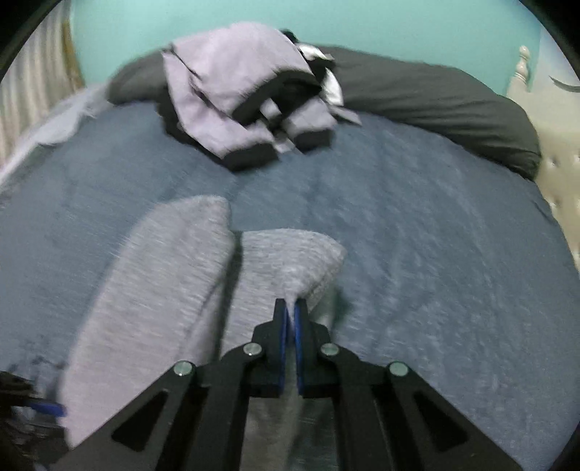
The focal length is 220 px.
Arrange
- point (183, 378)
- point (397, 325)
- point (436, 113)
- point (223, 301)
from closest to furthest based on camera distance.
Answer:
point (183, 378) → point (223, 301) → point (397, 325) → point (436, 113)

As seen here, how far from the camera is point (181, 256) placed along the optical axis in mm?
194

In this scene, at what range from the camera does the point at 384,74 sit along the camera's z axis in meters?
0.438

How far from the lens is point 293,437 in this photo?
0.128 meters

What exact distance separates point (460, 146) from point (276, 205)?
0.584 meters

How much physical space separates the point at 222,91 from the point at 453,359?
0.523m

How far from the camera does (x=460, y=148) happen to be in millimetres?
443

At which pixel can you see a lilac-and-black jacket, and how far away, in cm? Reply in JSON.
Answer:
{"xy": [246, 97], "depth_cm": 32.1}

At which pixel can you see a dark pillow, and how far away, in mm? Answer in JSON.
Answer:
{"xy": [435, 105], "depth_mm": 412}

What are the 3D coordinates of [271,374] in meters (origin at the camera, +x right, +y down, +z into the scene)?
(-0.007, 0.046, 0.071)

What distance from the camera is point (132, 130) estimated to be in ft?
1.545

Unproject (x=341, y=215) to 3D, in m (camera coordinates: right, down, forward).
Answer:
(0.067, -0.042, 0.283)

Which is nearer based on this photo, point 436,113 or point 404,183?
point 404,183

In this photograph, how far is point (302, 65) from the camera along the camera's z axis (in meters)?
0.376

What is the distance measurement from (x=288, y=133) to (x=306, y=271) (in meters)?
0.326

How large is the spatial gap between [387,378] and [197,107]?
483mm

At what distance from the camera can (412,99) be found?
1.413ft

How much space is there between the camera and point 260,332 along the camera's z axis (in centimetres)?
9.7

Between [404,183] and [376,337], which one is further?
[404,183]
